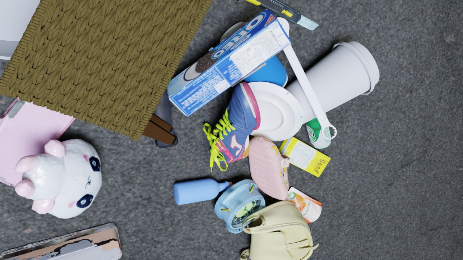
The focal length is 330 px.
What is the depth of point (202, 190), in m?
0.715
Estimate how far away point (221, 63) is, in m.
0.552
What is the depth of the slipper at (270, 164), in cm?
76.6
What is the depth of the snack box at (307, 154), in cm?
84.1
